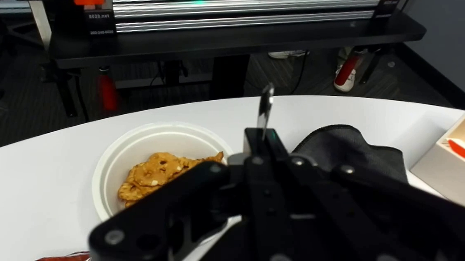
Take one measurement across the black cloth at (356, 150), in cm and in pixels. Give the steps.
Actual size ≈ 12.8 cm
Endpoints: (300, 143), (402, 157)
Size in pixels = √((402 − 300)² + (157 − 143)²) = 103 px
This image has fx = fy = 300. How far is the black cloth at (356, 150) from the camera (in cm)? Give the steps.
Distance = focal length × actual size ÷ size in pixels = 300 × 12.8 ÷ 103 = 37.3 cm
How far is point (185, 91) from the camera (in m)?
1.64
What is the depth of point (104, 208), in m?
0.28
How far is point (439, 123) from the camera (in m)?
0.49
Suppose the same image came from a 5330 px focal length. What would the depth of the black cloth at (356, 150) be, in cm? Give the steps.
Distance = focal length × actual size ÷ size in pixels = 5330 × 12.8 ÷ 103 = 662.4 cm
